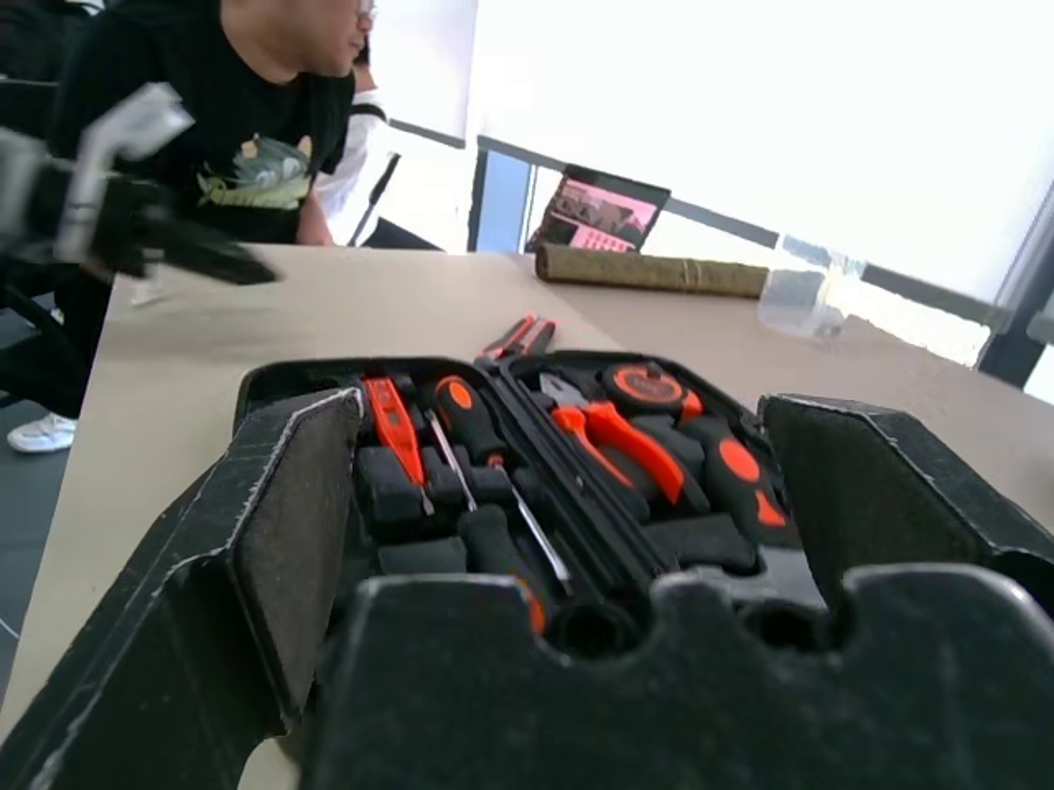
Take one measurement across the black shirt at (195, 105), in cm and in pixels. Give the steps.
Real size ~ 41.7 cm
Edges: (78, 50), (332, 169)
Size in pixels = sqrt((332 - 78)**2 + (169 - 50)**2) = 280 px
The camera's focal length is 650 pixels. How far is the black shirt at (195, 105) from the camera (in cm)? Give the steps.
Distance = focal length * real size / size in pixels = 650 * 41.7 / 280 = 96.8 cm
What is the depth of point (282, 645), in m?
0.07
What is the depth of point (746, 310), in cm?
73.9
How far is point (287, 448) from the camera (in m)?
0.07
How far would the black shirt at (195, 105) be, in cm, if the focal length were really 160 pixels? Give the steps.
Distance = focal length * real size / size in pixels = 160 * 41.7 / 280 = 23.8 cm
